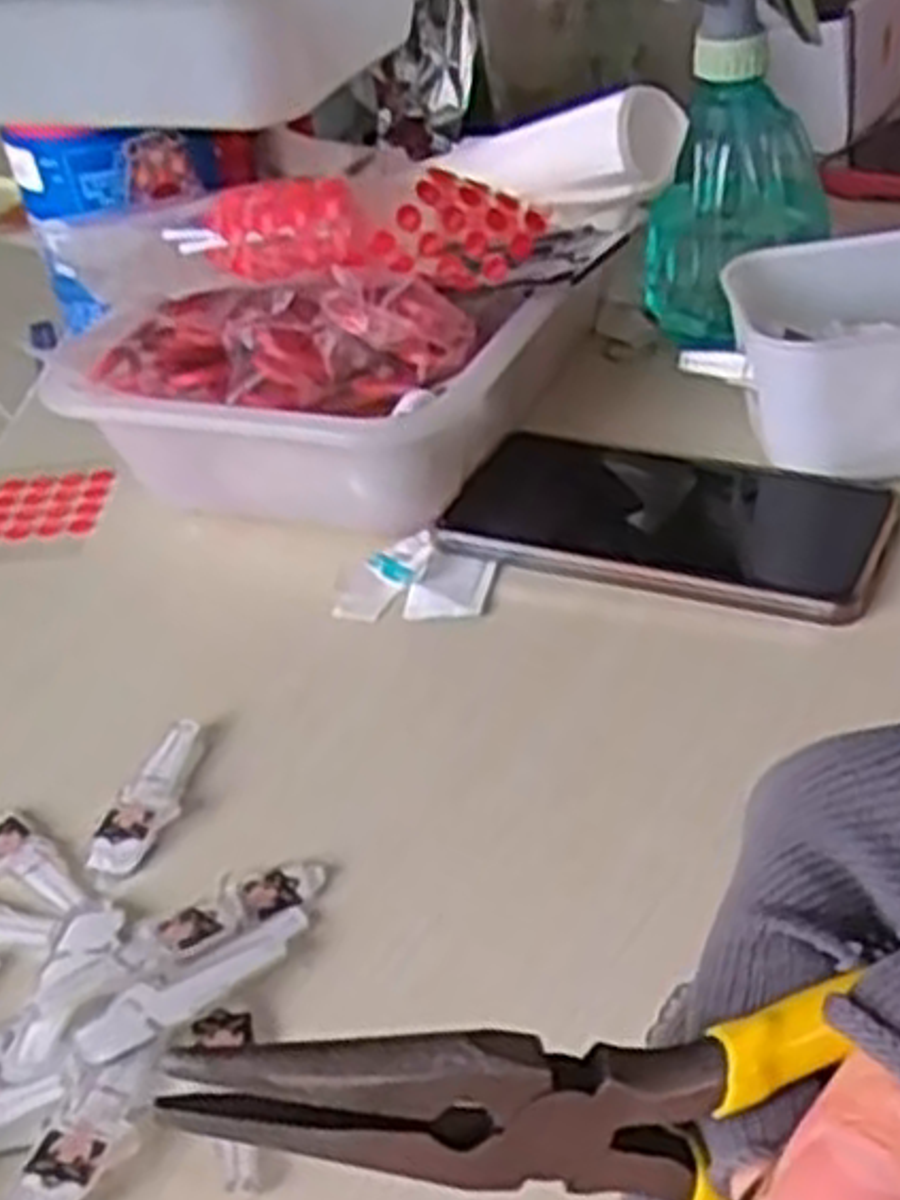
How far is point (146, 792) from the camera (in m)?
0.45
